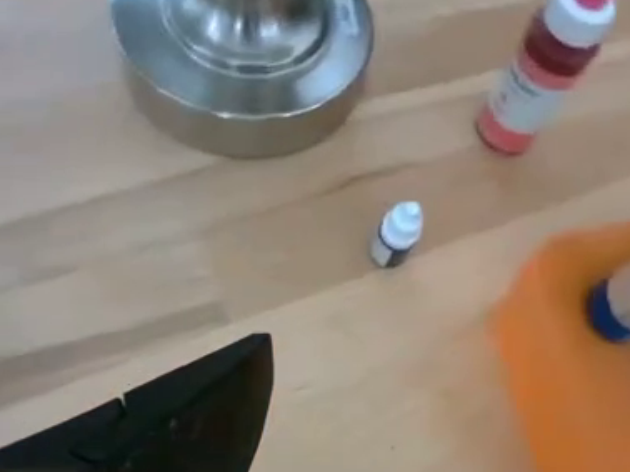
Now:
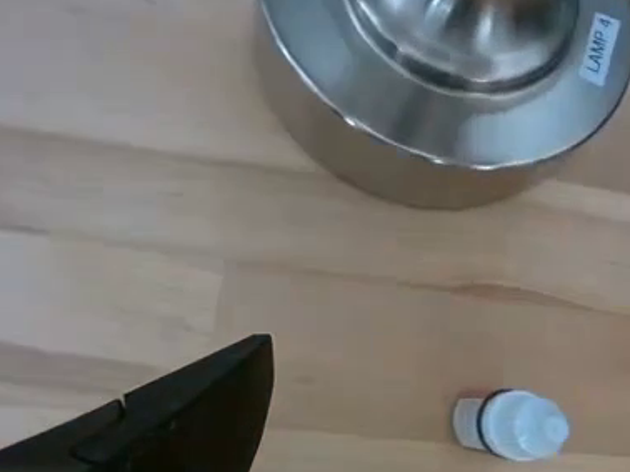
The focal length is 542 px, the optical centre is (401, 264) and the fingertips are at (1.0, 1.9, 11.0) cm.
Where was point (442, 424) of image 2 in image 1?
[365, 259]
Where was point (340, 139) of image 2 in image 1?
[222, 130]
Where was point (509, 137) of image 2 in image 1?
[320, 85]
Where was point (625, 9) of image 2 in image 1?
out of view
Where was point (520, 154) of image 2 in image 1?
[331, 91]
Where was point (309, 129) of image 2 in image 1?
[198, 133]
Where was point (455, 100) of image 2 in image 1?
[278, 78]
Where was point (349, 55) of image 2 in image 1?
[202, 78]
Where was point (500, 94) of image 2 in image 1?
[303, 63]
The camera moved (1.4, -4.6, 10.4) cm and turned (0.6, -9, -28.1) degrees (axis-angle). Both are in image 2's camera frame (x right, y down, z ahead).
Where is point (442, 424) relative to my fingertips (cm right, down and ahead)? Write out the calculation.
In image 1: (365, 259)
Lens distortion: small
Corrected for the turn = (365, 259) rotated by (-0.6, 9, 28.1) degrees = (452, 269)
Parallax in y = 269 - 424 = -155 px
Pixels from centre = 269 - 264 = 5 px
Depth = (focal length * move down - pixels from centre * move ahead) / parallax = (542 * (-4.6) - 5 * 10.4) / (-155) = (-2493.2 - 52) / (-155) = -2545.2 / (-155) = 16.4 cm
Right of the camera = (x - centre x) * depth / focal length = (442 - 401) * 16.4 / 542 = 1.2 cm
Down from the camera = (y - centre y) * depth / focal length = (424 - 264) * 16.4 / 542 = 4.8 cm
From the fingertips = (right, down, depth) - fingertips = (1.2, 4.8, 16.4) - (1.0, 1.9, 11.0) = (0.2, 2.9, 5.4) cm
Would closing now pinch that exact spot? no
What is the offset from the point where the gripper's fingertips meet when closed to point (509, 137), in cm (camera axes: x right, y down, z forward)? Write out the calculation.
In image 1: (320, 85)
Lens distortion: small
Corrected for the turn = (320, 85) rotated by (-0.6, 9, 28.1) degrees = (495, 94)
Parallax in y = 94 - 137 = -43 px
Pixels from centre = 94 - 264 = -170 px
Depth = (focal length * move down - pixels from centre * move ahead) / parallax = (542 * (-4.6) - (-170) * 10.4) / (-43) = (-2493.2 - (-1768)) / (-43) = -725.2 / (-43) = 16.9 cm
Right of the camera = (x - centre x) * depth / focal length = (509 - 401) * 16.9 / 542 = 3.4 cm
Down from the camera = (y - centre y) * depth / focal length = (137 - 264) * 16.9 / 542 = -4.0 cm
From the fingertips = (right, down, depth) - fingertips = (3.4, -4.0, 16.9) - (1.0, 1.9, 11.0) = (2.4, -5.9, 5.9) cm
Would closing now pinch that exact spot? no
